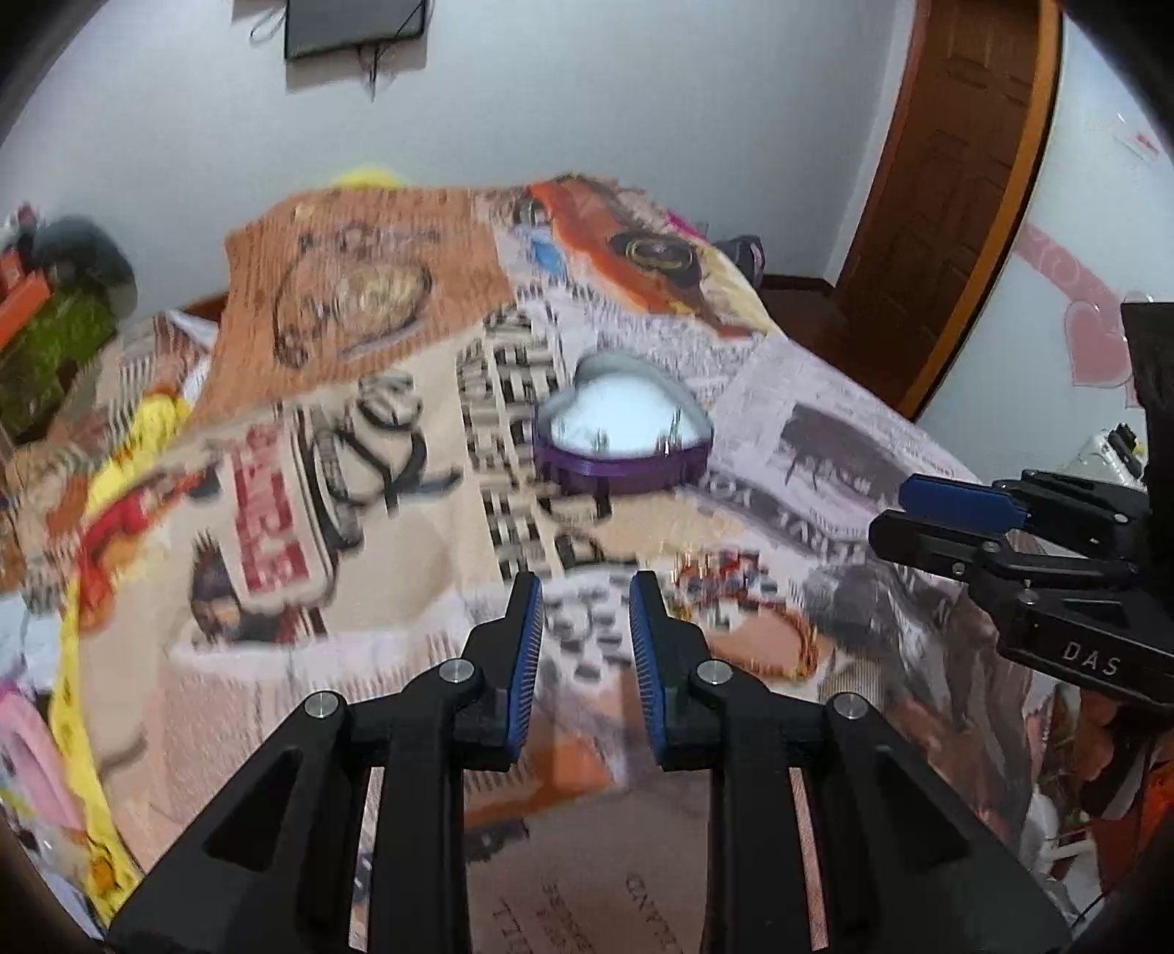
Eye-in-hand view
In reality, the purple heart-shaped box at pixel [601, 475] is 10 centimeters wide.
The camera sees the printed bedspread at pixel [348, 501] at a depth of 25 centimeters.
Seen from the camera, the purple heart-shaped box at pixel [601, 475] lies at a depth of 24 centimeters.
